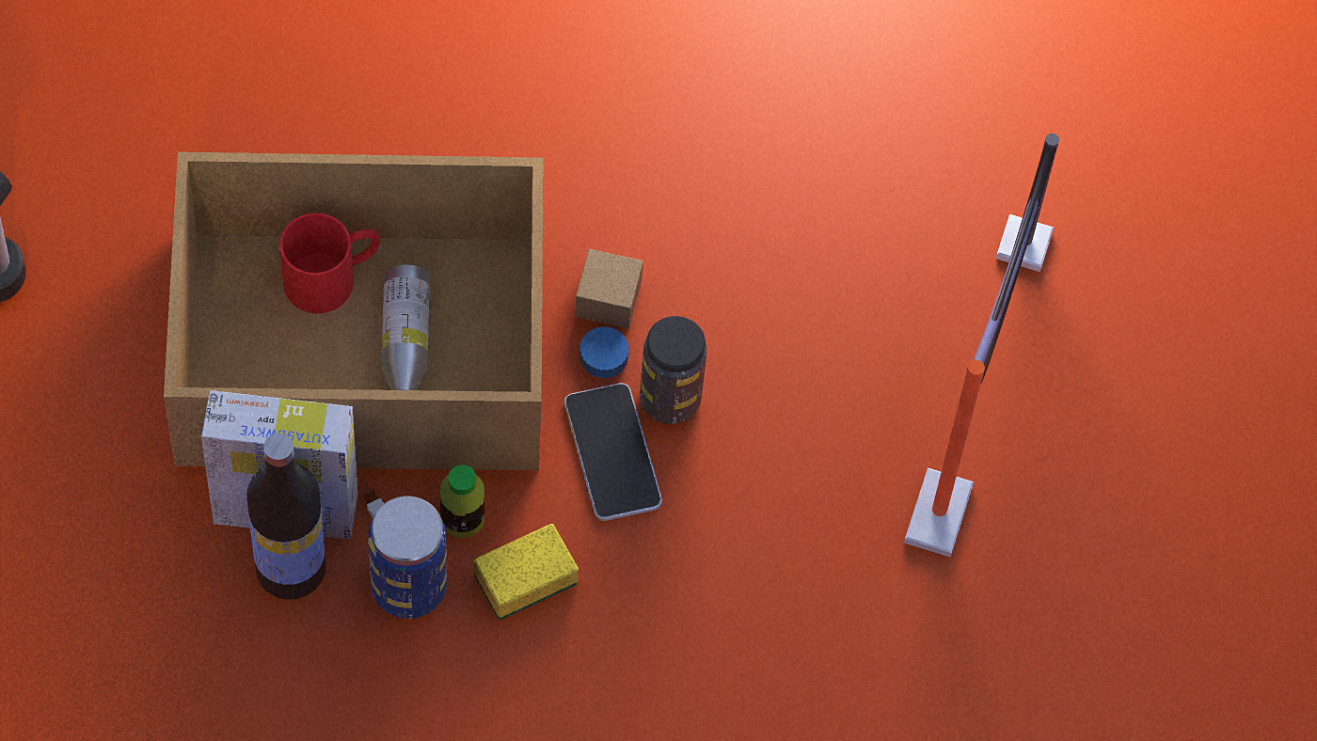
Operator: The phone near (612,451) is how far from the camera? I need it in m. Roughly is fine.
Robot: 4.2 m.
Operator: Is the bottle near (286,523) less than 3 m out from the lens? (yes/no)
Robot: No.
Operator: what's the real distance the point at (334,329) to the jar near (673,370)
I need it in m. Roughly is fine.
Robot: 0.4 m.
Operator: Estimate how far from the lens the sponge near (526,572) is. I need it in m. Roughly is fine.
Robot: 4.1 m.
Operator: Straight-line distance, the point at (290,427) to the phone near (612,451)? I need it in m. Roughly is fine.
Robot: 0.4 m.
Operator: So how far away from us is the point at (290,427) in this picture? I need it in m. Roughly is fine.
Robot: 4.0 m.
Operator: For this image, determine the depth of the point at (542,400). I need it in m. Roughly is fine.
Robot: 4.3 m.
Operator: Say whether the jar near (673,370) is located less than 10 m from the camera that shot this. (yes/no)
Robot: Yes.
